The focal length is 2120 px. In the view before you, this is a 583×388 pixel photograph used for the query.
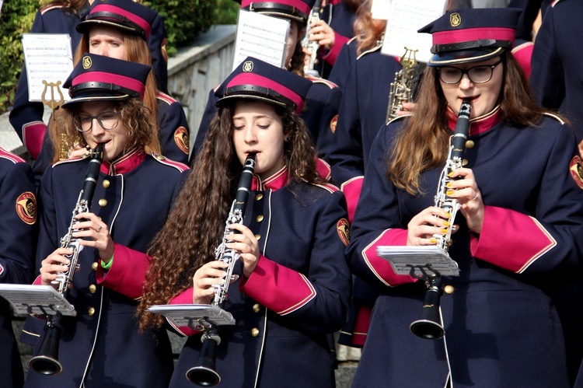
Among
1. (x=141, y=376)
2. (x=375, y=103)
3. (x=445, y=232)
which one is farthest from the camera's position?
(x=375, y=103)

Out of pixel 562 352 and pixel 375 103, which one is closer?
pixel 562 352

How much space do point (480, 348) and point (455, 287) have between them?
14.1 inches

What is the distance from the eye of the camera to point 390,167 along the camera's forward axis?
971cm

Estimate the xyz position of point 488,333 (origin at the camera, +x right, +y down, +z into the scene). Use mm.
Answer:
(840, 593, 9031)

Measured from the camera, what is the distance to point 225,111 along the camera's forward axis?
10.6m

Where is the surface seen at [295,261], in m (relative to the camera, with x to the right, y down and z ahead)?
(0.02, 0.32, 10.05)

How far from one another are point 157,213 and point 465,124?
2250 mm

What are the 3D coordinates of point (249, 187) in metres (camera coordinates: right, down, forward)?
(-0.20, -0.03, 9.97)

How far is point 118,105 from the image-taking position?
11.3 meters

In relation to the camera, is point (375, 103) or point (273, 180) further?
point (375, 103)

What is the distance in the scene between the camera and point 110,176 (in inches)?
440

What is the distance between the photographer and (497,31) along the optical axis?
9.48m

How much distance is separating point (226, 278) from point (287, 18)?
16.6 ft

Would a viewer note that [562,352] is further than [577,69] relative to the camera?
No

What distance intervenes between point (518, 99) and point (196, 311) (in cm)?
185

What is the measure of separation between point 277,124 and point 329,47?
19.2ft

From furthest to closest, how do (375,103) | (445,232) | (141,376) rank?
1. (375,103)
2. (141,376)
3. (445,232)

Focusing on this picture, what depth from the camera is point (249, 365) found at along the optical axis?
31.9 ft

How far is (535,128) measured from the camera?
9.48 meters

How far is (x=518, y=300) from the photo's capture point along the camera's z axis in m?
9.14

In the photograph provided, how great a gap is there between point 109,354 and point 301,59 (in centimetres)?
445

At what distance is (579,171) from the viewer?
9406 millimetres
